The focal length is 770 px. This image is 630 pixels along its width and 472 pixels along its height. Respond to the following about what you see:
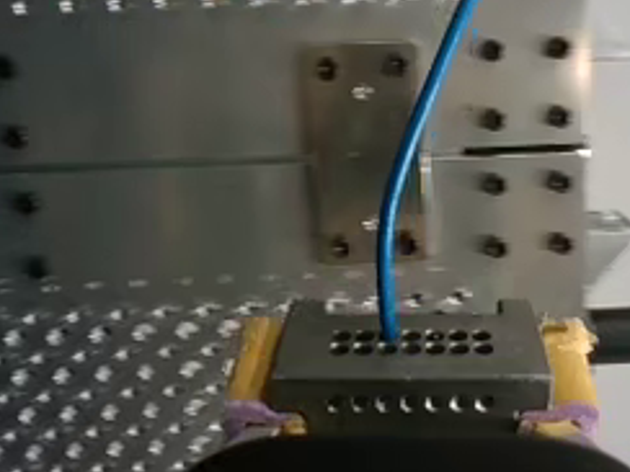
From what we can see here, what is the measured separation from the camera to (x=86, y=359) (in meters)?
0.387

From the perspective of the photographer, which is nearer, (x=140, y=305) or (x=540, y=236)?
(x=540, y=236)

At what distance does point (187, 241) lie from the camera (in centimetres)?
36.8

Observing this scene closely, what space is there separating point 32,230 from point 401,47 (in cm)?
18.7

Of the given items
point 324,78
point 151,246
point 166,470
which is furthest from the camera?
point 166,470

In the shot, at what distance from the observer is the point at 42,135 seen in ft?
1.186

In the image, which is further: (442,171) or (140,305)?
(140,305)

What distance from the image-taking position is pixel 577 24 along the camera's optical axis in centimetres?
33.2

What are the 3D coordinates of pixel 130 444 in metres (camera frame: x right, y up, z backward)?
(-0.090, -0.103, -0.396)

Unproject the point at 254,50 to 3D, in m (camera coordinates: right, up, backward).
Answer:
(-0.026, 0.081, -0.346)

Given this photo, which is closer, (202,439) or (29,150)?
(29,150)

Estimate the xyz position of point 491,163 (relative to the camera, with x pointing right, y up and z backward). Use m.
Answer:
(0.081, 0.033, -0.349)

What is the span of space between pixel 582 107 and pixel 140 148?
200 mm

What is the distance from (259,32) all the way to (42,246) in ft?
0.459

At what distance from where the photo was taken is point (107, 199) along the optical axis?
36.6 centimetres

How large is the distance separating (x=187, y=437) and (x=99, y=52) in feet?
0.610

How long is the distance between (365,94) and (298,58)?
3.4 centimetres

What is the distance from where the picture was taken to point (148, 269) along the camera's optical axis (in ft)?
1.225

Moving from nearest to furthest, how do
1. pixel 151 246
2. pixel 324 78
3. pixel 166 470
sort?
pixel 324 78, pixel 151 246, pixel 166 470

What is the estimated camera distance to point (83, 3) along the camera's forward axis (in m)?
0.347

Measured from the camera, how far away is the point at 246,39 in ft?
1.131

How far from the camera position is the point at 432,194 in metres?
0.352
